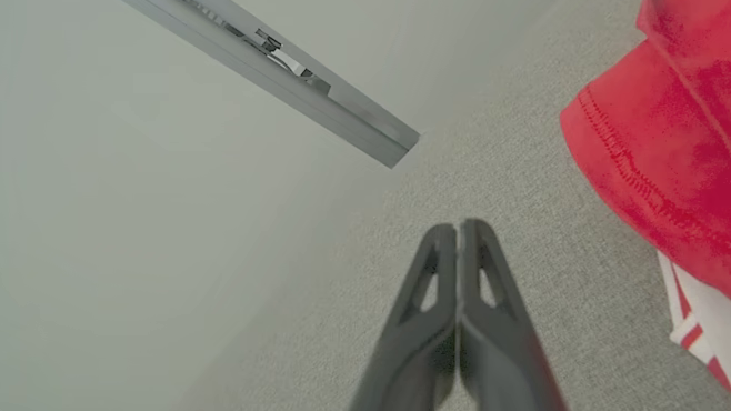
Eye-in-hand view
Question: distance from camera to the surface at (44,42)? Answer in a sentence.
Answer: From where the picture was taken, the surface at (44,42) is about 29.8 inches away.

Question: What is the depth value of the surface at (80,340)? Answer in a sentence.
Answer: Relative to the camera, the surface at (80,340) sits at a depth of 45.2 inches.

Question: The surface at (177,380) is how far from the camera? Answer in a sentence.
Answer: Relative to the camera, the surface at (177,380) sits at a depth of 47.8 inches.

